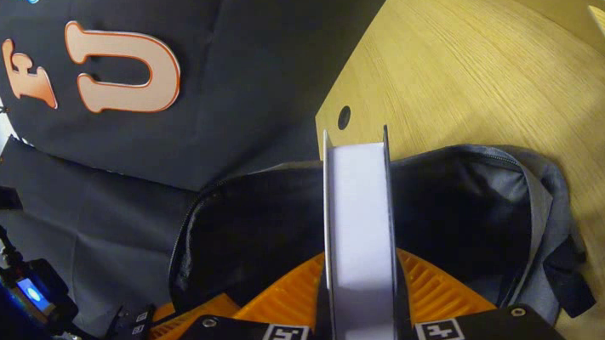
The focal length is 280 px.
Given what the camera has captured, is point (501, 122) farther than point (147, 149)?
No

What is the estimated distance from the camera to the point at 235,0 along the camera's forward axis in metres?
0.40

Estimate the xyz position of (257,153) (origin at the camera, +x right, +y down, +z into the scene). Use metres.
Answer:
(-0.147, -0.058, 0.876)

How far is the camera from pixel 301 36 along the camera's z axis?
1.668 ft

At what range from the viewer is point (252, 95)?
0.65 metres

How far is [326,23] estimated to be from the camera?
0.48 meters

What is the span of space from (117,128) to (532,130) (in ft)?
2.95

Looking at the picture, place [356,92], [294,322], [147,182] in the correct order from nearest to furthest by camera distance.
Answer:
[294,322] → [356,92] → [147,182]

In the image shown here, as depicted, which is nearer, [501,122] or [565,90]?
[565,90]

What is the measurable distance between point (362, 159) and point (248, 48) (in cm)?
47.9

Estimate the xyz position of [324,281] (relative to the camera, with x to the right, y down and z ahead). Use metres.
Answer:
(0.008, 0.061, 0.121)

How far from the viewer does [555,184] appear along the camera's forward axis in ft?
0.46

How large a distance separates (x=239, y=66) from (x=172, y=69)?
159 millimetres

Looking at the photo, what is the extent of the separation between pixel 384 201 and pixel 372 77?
41.0 centimetres

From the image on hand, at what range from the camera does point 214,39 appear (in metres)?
0.48

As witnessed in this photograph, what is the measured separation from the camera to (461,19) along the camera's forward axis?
0.26m

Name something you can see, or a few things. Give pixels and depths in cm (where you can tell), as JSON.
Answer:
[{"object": "white-covered photo book", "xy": [360, 234], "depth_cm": 14.3}, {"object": "open grey fabric schoolbag", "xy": [486, 200]}]

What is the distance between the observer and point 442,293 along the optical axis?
0.292 ft
